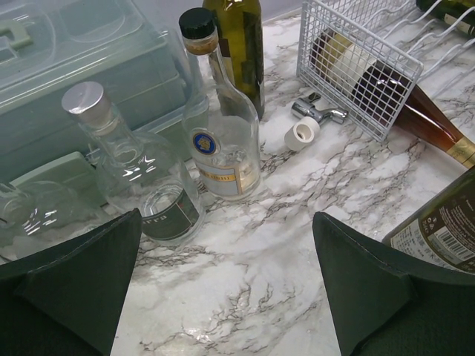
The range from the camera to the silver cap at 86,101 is 21.5 cm.
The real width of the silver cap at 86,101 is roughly 3.6 cm.
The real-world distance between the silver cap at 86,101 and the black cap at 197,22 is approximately 10.4 cm.
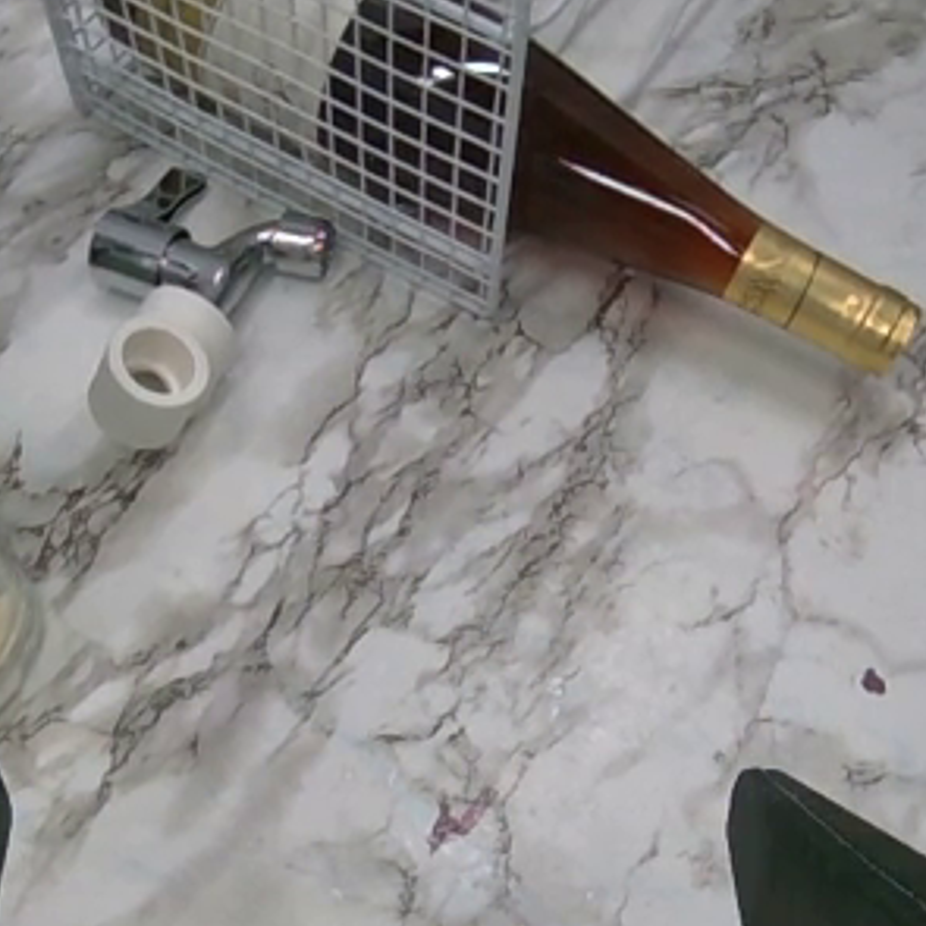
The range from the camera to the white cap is 40.8 cm.
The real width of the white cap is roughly 3.6 cm.
